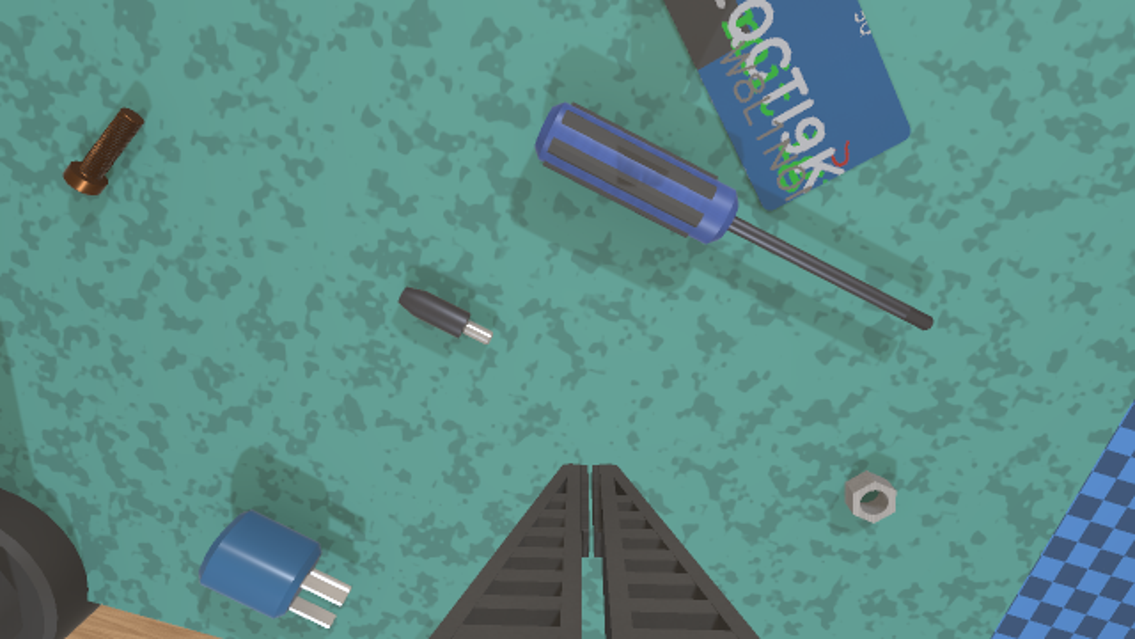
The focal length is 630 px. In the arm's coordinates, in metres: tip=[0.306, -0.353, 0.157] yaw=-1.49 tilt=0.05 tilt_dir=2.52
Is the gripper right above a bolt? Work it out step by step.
Bolt: pixel (103, 155)
Where the gripper would land: (594, 362)
Offset right in the image ~ -0.174 m
Offset up in the image ~ 0.075 m
Image right, in the arm's axes = (cos(yaw), sin(yaw)) = (cos(-1.49), sin(-1.49)) = (0.081, -0.997)
Image up, in the arm's axes = (-sin(yaw), cos(yaw)) = (0.997, 0.081)
Move = offset right * image right + offset up * image up = -0.174 * (0.081, -0.997) + 0.075 * (0.997, 0.081) = (0.061, 0.180) m
New position = tip + move = (0.306, -0.353) + (0.061, 0.180) = (0.367, -0.173) m
Distance to move = sqrt(0.061**2 + 0.180**2) = 0.190 m
Lined up (within 0.02 m)? 0.190 >= 0.02, so no
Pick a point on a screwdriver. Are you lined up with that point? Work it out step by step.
Screwdriver: pixel (676, 194)
Where the gripper would land: (594, 362)
Offset right in the image ~ 0.025 m
Offset up in the image ~ 0.066 m
Image right, in the arm's axes = (cos(yaw), sin(yaw)) = (cos(-1.49), sin(-1.49)) = (0.081, -0.997)
Image up, in the arm's axes = (-sin(yaw), cos(yaw)) = (0.997, 0.081)
Move = offset right * image right + offset up * image up = 0.025 * (0.081, -0.997) + 0.066 * (0.997, 0.081) = (0.068, -0.020) m
New position = tip + move = (0.306, -0.353) + (0.068, -0.020) = (0.374, -0.373) m
Distance to move = sqrt(0.068**2 + (-0.020)**2) = 0.071 m
Lined up (within 0.02 m)? 0.071 >= 0.02, so no
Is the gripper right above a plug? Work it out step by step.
Plug: pixel (442, 315)
Where the gripper would land: (594, 362)
Offset right in the image ~ -0.056 m
Offset up in the image ~ 0.021 m
Image right, in the arm's axes = (cos(yaw), sin(yaw)) = (cos(-1.49), sin(-1.49)) = (0.081, -0.997)
Image up, in the arm's axes = (-sin(yaw), cos(yaw)) = (0.997, 0.081)
Move = offset right * image right + offset up * image up = -0.056 * (0.081, -0.997) + 0.021 * (0.997, 0.081) = (0.016, 0.058) m
New position = tip + move = (0.306, -0.353) + (0.016, 0.058) = (0.322, -0.295) m
Distance to move = sqrt(0.016**2 + 0.058**2) = 0.060 m
Lined up (within 0.02 m)? 0.060 >= 0.02, so no
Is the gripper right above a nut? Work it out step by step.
Nut: pixel (875, 506)
Where the gripper would land: (594, 362)
Offset right in the image ~ 0.113 m
Offset up in the image ~ -0.056 m
Image right, in the arm's axes = (cos(yaw), sin(yaw)) = (cos(-1.49), sin(-1.49)) = (0.081, -0.997)
Image up, in the arm's axes = (-sin(yaw), cos(yaw)) = (0.997, 0.081)
Move = offset right * image right + offset up * image up = 0.113 * (0.081, -0.997) + (-0.056) * (0.997, 0.081) = (-0.047, -0.117) m
New position = tip + move = (0.306, -0.353) + (-0.047, -0.117) = (0.259, -0.470) m
Distance to move = sqrt((-0.047)**2 + (-0.117)**2) = 0.126 m
Lined up (within 0.02 m)? 0.126 >= 0.02, so no
